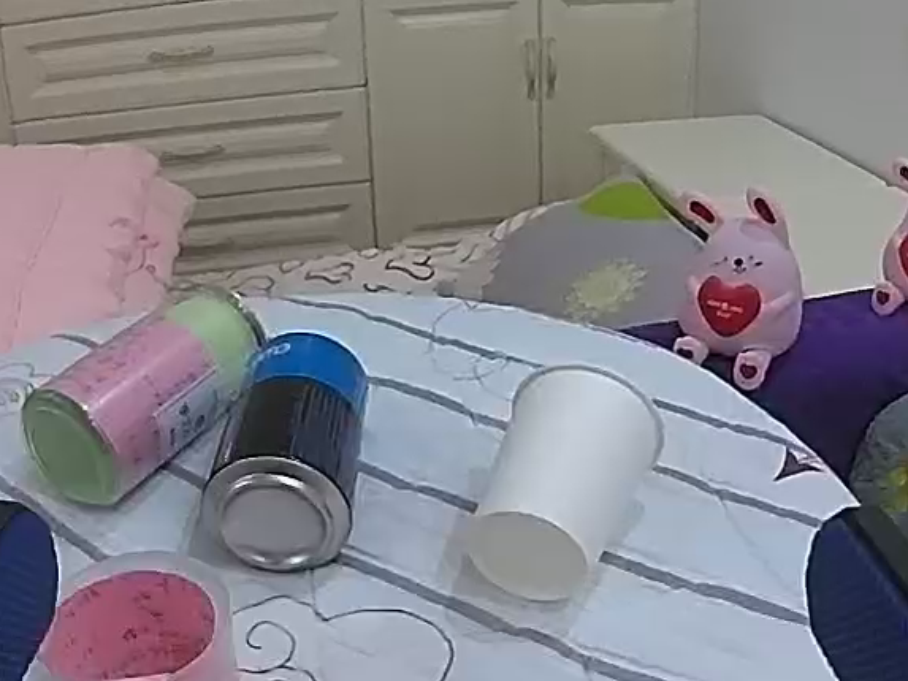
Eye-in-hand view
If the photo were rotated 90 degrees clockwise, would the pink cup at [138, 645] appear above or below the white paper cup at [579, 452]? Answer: above
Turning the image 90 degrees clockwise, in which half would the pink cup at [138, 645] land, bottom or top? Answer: top
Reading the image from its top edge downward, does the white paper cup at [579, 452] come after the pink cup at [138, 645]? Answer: no
